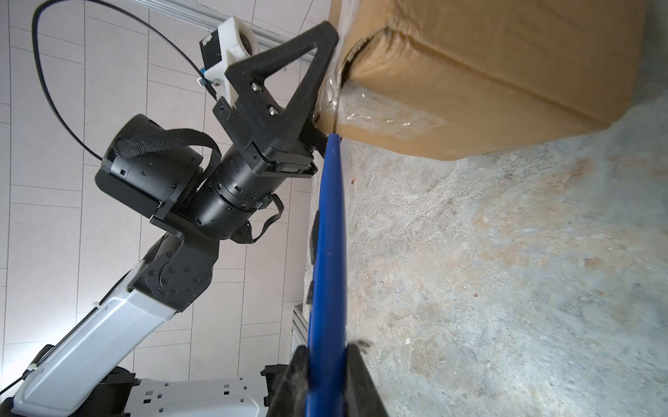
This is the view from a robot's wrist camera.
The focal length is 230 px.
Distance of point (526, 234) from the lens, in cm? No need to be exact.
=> Estimated at 20 cm.
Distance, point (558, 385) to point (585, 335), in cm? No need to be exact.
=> It comes to 4 cm.
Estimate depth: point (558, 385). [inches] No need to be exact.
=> It's roughly 7 in from the lens.
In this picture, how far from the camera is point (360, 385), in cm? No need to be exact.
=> 6 cm.
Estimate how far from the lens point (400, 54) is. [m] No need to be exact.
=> 0.09 m or so.
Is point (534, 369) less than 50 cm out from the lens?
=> yes
